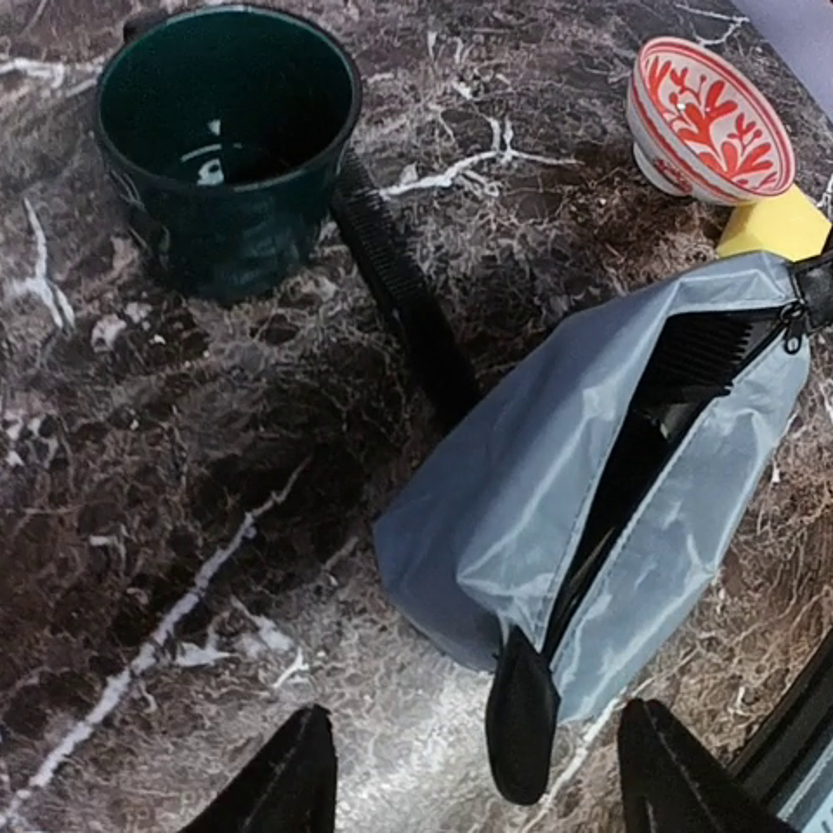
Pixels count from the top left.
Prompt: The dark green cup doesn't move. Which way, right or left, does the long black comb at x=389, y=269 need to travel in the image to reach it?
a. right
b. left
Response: b. left

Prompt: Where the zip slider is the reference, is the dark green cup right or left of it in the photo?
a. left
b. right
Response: a. left

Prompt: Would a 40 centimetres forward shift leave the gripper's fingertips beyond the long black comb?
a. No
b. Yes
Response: b. Yes

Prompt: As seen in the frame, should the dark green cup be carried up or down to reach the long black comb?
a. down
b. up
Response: a. down

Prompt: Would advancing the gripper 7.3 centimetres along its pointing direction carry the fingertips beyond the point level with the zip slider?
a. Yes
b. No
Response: b. No

